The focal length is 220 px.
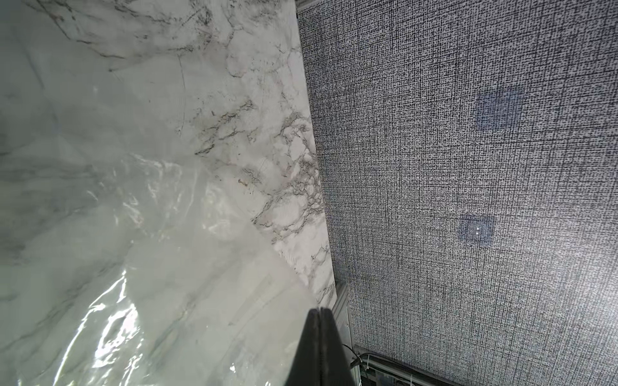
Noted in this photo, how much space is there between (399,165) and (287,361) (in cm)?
45.6

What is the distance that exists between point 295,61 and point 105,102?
31.8 cm

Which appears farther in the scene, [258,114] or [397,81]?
[397,81]

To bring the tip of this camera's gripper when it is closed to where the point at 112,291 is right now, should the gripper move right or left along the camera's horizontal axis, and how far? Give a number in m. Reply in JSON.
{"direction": "left", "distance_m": 0.179}

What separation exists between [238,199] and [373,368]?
76.0 cm

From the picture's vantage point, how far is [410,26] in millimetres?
397

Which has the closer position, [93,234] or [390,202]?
[93,234]

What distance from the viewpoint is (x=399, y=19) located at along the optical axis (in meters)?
0.400

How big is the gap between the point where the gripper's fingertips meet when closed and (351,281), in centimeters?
63.2

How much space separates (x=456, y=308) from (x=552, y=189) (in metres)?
0.332

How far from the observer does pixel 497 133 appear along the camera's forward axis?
15.53 inches

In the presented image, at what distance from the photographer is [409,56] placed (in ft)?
1.357

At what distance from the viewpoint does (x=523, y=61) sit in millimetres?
348

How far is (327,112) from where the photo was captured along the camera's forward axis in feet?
1.720

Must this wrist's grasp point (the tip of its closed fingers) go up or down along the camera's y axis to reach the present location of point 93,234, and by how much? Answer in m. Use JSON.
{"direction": "up", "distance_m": 0.022}

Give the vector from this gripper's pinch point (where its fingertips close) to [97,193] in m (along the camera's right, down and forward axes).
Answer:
(-0.179, -0.053, 0.081)

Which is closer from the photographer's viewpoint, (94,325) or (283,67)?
(94,325)

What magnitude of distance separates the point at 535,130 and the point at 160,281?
1.931 feet

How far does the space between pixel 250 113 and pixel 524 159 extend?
48.2 cm

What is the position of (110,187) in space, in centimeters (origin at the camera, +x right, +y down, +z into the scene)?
(-17.5, -0.8, 18.3)

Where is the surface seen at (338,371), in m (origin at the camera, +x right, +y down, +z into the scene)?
(0.006, 0.047, 0.062)

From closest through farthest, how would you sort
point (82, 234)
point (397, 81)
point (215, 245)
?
point (82, 234)
point (215, 245)
point (397, 81)

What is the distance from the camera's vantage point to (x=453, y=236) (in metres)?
0.494

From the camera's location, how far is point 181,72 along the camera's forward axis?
0.747ft

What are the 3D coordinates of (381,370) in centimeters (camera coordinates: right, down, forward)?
(22.1, 54.7, 72.2)

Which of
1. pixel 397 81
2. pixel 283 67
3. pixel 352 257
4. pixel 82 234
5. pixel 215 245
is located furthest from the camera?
pixel 352 257

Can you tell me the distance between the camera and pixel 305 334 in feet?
0.252
